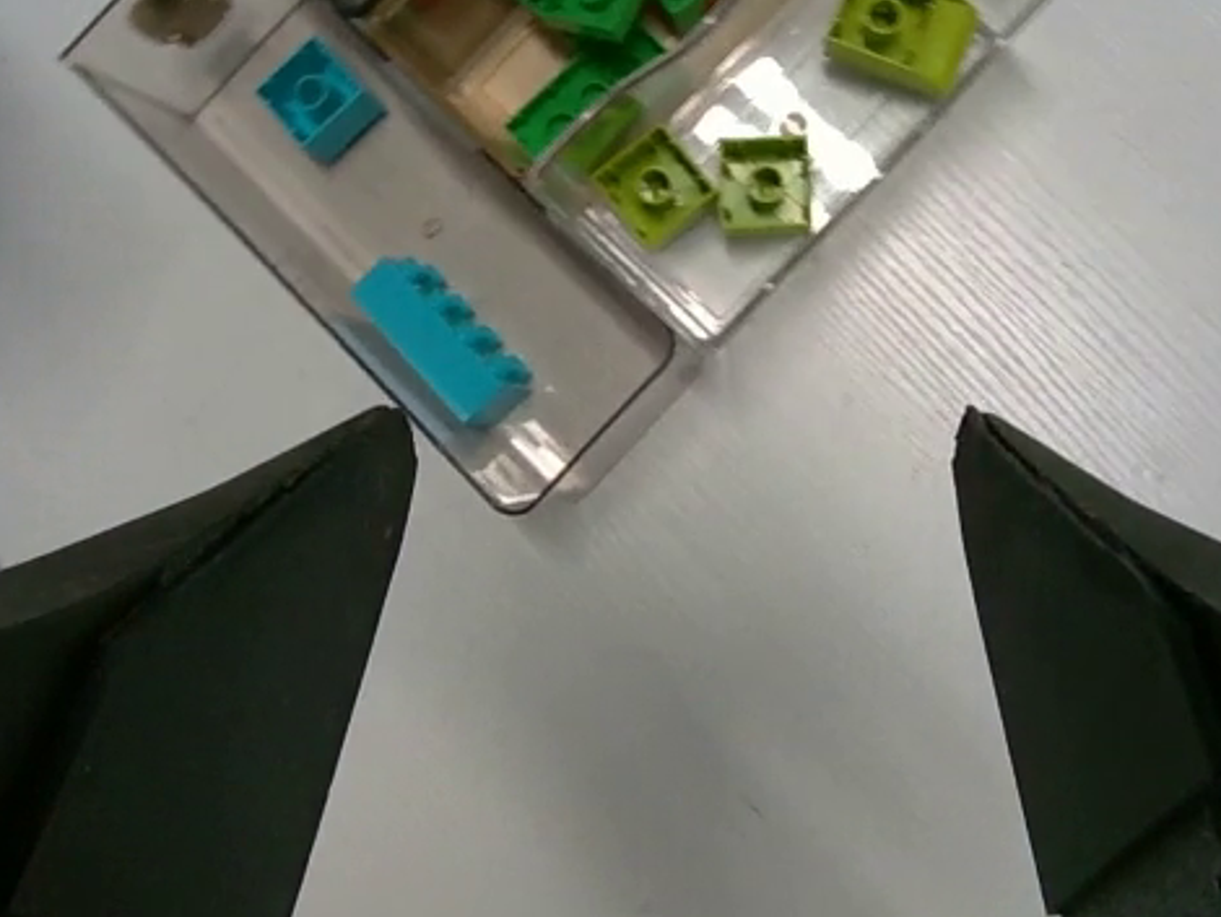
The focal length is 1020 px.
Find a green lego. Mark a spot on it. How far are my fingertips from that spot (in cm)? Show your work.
Where the fingertips would meet: at (682, 435), depth ≈ 14.9 cm
Green lego: at (900, 27), depth ≈ 35.0 cm
Forward = object depth - fingertip depth = 35.0 - 14.9 = 20.1 cm
Right of the fingertips ≈ 6.6 cm
Down from the fingertips ≈ -11.8 cm
Distance = √(forward² + right² + down²) = √(20.1² + 6.6² + (-11.8)²) = 24.2 cm
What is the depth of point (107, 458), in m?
0.396
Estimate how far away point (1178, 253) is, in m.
0.352
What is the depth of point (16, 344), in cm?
40.7
